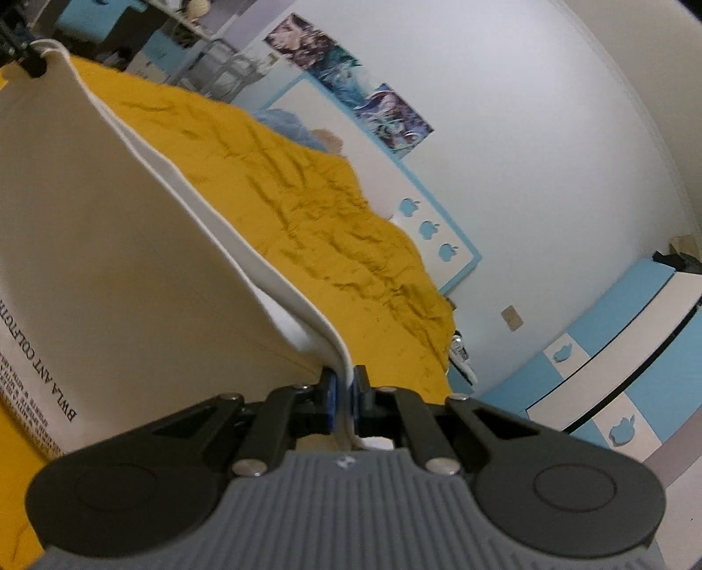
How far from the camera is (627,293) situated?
1.457m

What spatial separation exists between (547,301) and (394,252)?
3.781 feet

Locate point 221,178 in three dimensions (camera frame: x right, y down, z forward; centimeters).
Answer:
(-34.0, -32.0, 80.5)

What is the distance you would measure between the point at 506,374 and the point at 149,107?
2.323 m

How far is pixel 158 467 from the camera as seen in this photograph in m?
0.051

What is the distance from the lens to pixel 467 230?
1.792m

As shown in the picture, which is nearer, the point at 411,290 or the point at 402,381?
the point at 402,381

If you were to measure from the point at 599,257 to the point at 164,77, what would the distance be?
2.958 m

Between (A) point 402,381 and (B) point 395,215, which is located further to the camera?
(B) point 395,215

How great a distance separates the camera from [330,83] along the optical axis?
173.6cm

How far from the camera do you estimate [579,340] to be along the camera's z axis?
160.5cm

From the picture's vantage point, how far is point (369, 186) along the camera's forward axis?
1787 mm

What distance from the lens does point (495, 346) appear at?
1.934 metres

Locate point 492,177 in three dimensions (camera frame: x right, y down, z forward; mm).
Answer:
(844, -689, 1690)

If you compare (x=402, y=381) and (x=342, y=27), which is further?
(x=342, y=27)

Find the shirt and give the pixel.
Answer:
(110, 246)

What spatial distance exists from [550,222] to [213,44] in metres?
2.267

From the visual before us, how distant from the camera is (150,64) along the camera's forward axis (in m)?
1.423

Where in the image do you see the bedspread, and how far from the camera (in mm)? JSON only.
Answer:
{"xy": [316, 206], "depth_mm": 1289}
